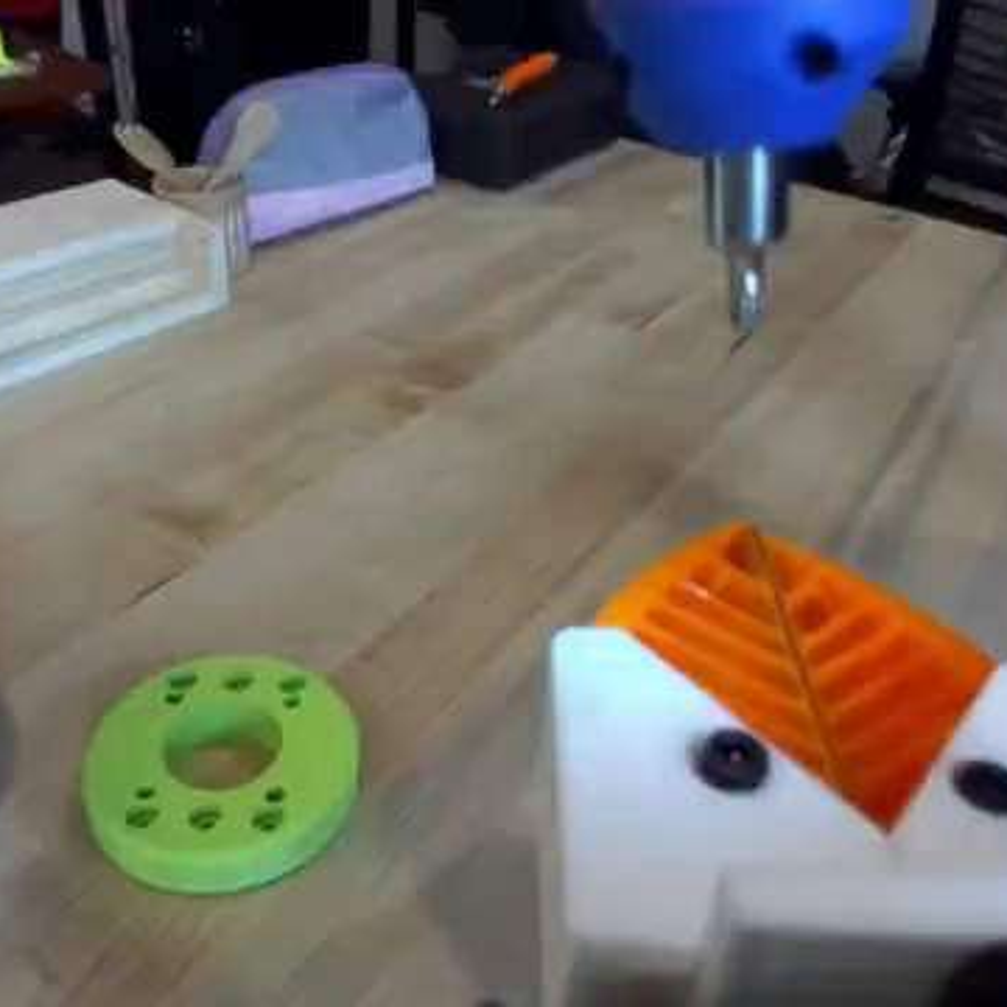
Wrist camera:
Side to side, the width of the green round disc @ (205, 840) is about 8.7 centimetres.
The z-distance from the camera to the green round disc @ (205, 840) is 30.6 centimetres.
